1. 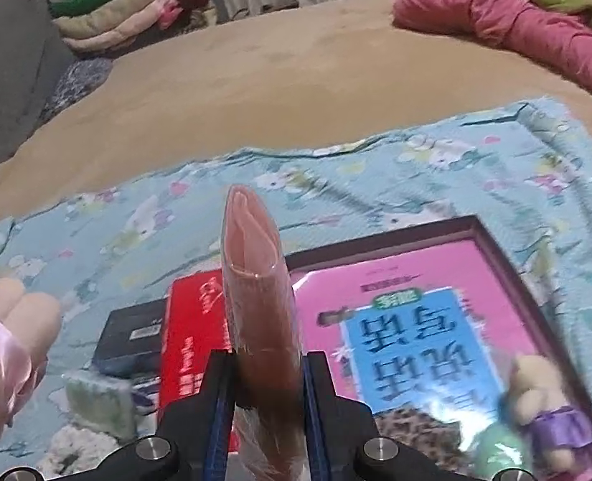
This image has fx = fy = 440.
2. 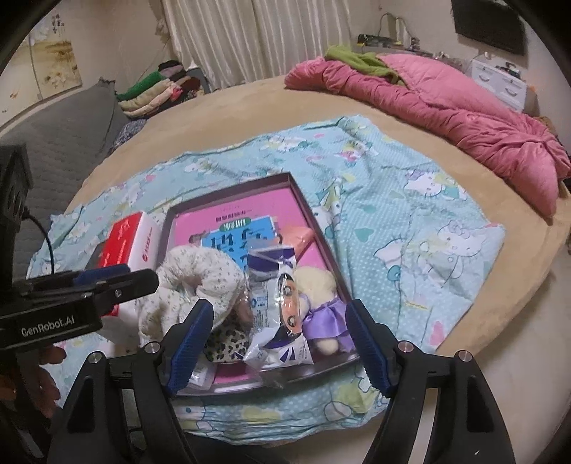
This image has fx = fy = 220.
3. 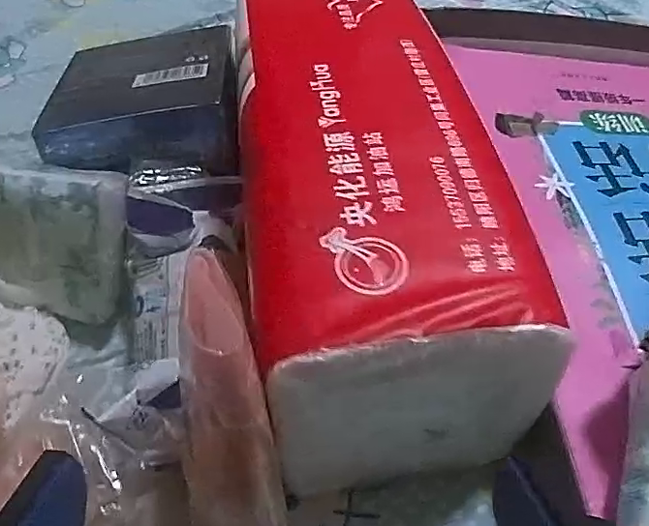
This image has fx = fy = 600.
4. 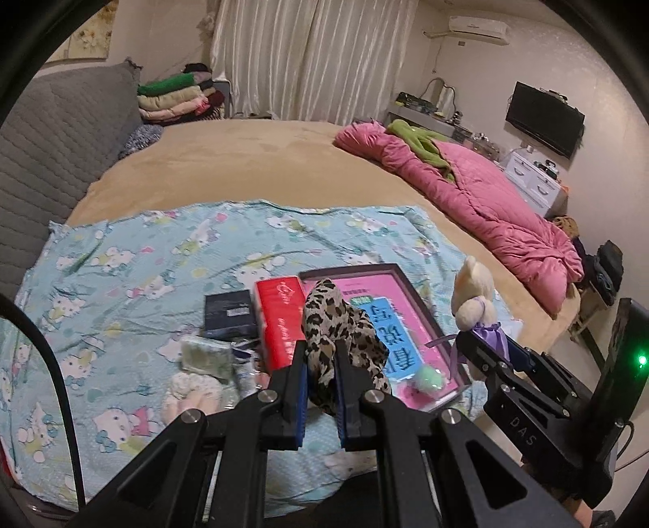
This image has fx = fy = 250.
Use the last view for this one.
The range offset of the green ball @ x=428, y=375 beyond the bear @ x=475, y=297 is 6.5 inches.
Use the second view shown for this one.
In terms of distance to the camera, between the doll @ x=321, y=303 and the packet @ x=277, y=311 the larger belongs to the doll.
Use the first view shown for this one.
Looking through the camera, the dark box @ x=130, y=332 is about 14.9 inches away.
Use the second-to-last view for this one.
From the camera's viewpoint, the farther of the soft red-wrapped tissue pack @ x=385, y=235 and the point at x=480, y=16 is the point at x=480, y=16.
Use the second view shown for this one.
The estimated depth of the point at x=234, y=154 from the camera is 20.5 inches.
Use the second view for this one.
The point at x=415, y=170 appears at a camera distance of 13.6 inches.
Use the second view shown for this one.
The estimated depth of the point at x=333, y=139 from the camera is 19.3 inches.
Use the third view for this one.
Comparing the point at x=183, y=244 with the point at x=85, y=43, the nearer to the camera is the point at x=183, y=244.
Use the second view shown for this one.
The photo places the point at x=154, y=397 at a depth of 1.9 inches.
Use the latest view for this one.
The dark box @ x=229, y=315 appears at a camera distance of 13.3 inches.
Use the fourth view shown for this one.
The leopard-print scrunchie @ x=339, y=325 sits 5.2 inches from the camera.
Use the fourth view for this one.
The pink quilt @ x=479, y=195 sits 32.5 inches from the camera.
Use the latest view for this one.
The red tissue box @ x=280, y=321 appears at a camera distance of 12.6 inches.
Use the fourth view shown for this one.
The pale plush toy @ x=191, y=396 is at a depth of 10.4 inches.
